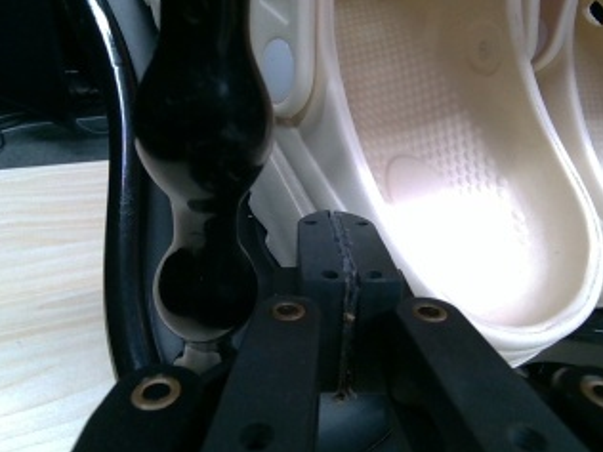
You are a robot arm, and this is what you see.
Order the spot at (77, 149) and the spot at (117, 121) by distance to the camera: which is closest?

The spot at (117, 121)

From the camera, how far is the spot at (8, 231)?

Roughly 314 mm

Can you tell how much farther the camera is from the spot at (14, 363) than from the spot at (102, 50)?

Roughly 77 mm

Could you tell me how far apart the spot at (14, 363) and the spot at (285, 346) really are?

Roughly 244 mm

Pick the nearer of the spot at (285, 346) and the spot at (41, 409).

The spot at (285, 346)

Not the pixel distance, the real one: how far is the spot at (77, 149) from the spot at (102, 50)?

Roughly 1601 mm

